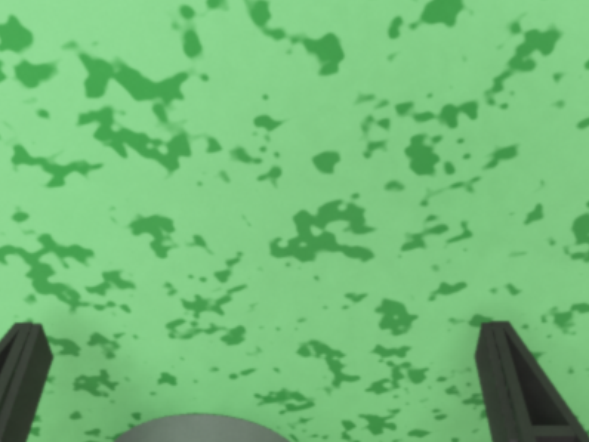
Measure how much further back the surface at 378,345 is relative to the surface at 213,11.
Something like 5.6cm.
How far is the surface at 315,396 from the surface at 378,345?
It comes to 2.6cm.
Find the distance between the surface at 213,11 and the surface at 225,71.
roughly 1.1cm
